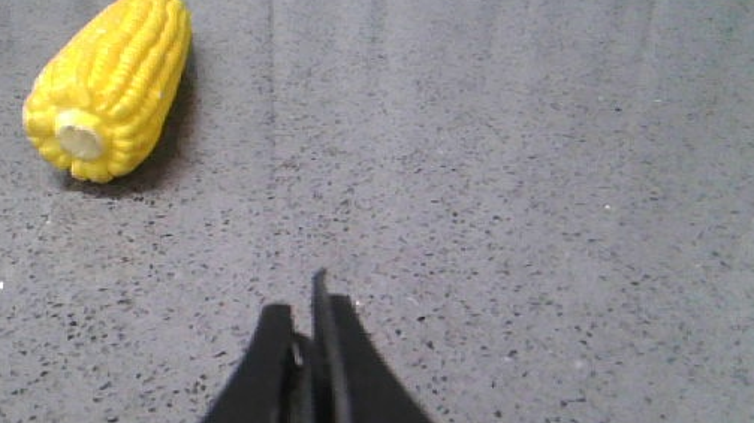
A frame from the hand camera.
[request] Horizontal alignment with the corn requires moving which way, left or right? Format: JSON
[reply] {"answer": "left"}
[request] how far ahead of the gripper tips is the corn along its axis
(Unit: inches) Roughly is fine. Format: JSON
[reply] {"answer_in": 6}
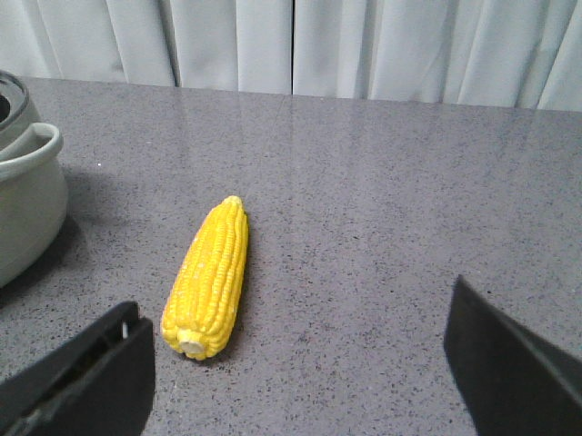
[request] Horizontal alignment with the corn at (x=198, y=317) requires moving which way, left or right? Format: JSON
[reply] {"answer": "left"}
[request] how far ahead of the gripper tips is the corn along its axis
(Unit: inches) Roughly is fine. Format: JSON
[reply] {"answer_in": 6}
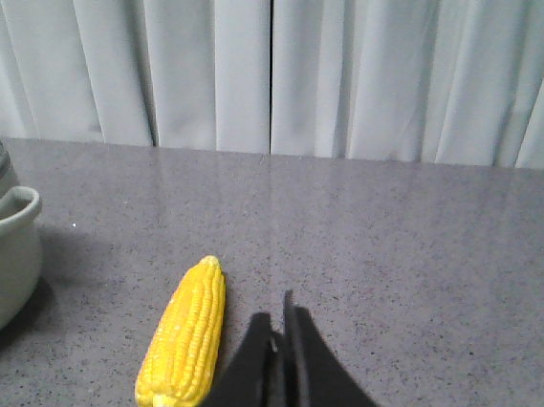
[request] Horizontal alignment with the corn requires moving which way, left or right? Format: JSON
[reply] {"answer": "left"}
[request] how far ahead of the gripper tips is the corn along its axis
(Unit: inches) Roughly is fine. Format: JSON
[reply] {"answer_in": 7}
